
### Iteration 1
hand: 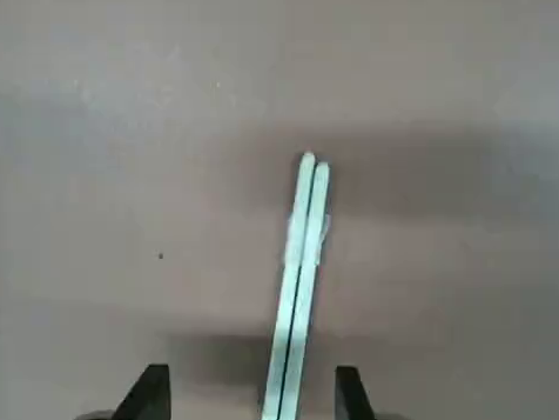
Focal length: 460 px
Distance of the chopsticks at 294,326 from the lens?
about 6.9 inches
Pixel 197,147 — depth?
about 6.7 inches

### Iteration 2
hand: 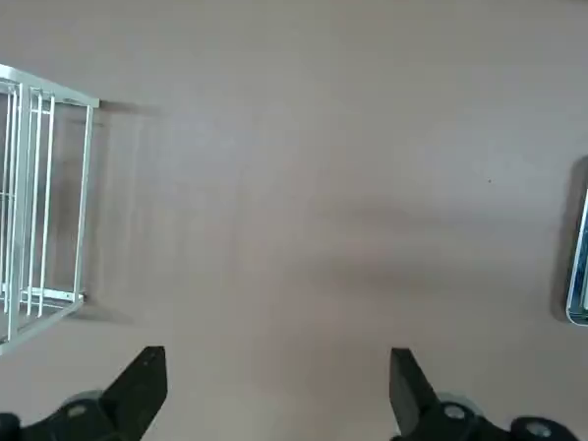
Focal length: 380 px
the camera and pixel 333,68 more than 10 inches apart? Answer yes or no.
yes
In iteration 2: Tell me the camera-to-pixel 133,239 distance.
about 23.3 inches
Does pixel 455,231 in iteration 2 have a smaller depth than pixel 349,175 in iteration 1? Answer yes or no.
no
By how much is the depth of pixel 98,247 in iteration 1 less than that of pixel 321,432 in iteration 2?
17.4 inches
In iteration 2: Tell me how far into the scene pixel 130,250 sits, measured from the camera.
about 23.3 inches
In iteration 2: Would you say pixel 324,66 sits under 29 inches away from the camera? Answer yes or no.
yes
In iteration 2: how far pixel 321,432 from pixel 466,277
about 13.7 inches
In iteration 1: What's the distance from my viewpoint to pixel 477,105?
about 6.4 inches
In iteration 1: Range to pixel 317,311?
about 6.9 inches
